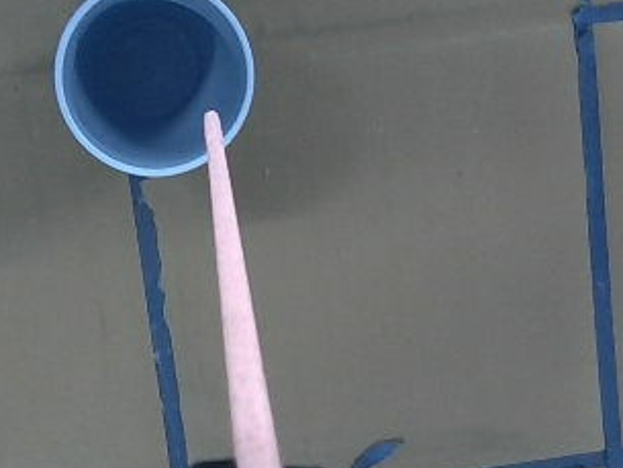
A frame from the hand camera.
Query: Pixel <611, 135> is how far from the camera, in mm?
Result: About 519 millimetres
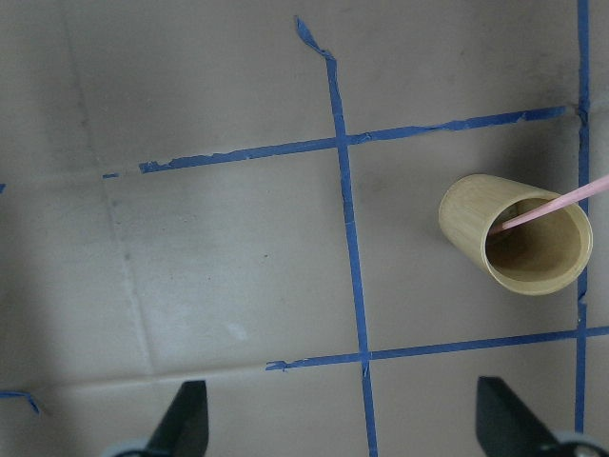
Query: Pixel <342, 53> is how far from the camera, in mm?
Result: About 423 millimetres
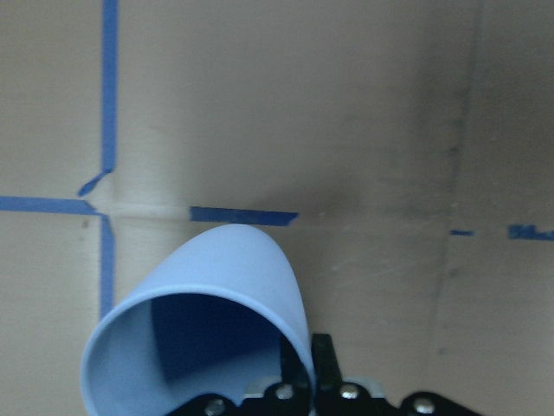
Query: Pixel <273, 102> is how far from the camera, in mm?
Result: About 265 millimetres
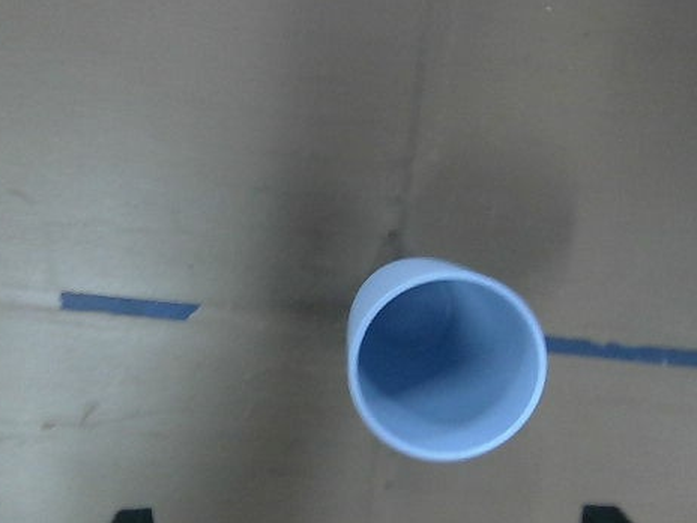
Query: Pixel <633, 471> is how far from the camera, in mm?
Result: About 419 millimetres
